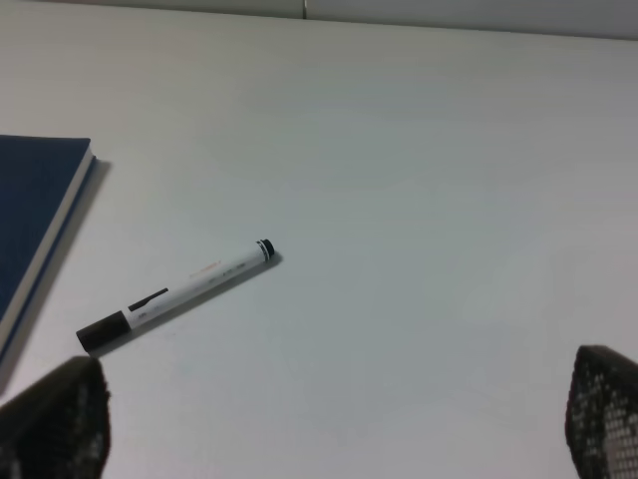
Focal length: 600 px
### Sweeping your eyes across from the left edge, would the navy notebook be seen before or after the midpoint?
Before

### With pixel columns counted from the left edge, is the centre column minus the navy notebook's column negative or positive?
Positive

